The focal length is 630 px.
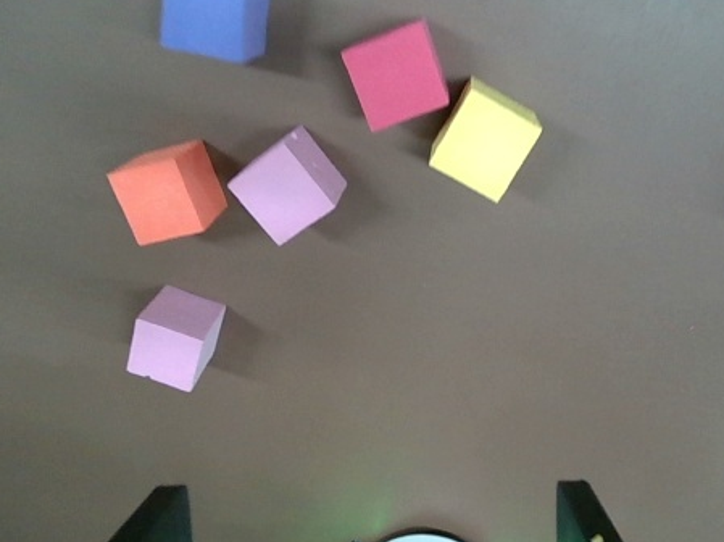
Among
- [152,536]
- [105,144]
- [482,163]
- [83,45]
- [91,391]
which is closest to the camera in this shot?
[152,536]

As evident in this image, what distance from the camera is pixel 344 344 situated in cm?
60.8

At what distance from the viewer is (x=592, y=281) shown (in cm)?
54.1

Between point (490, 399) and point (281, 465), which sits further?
point (281, 465)

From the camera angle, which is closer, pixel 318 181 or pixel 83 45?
pixel 318 181

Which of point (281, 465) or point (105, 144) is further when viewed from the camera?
point (281, 465)

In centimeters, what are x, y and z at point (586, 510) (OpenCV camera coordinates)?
(4.7, 5.1, 12.8)

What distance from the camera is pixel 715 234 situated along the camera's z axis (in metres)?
0.505

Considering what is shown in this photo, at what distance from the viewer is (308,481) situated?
27.13 inches

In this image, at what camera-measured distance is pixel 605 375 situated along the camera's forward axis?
0.579m

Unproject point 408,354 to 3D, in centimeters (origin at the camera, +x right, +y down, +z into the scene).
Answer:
(4.6, 8.0, 60.2)

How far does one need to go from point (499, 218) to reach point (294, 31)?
0.226 m

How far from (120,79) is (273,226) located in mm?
180

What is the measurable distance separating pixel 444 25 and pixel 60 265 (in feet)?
1.372

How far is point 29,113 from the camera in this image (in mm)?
551

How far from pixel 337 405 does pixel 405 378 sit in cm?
7.8

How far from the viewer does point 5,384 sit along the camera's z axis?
0.693 meters

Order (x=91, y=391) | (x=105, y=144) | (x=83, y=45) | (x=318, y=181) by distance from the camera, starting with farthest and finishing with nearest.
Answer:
(x=91, y=391), (x=105, y=144), (x=83, y=45), (x=318, y=181)

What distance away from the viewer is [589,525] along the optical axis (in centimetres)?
12.3

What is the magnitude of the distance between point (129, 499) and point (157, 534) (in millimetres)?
678

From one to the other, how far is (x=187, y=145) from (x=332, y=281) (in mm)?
171

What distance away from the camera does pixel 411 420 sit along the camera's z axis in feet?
2.082

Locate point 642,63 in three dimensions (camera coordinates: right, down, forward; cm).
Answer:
(21.6, -16.0, 45.9)
